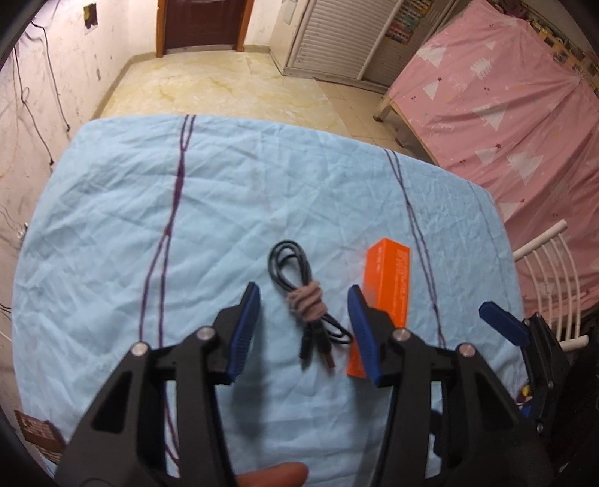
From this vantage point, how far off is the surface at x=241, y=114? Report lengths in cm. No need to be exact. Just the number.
128

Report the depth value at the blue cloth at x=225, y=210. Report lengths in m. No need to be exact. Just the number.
0.15

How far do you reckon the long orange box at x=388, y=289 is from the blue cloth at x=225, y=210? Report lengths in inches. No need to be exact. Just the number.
5

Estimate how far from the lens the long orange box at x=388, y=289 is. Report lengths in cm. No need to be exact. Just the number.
13

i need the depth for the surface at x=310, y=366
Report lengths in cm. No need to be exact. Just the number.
12

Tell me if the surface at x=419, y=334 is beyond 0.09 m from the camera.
Yes

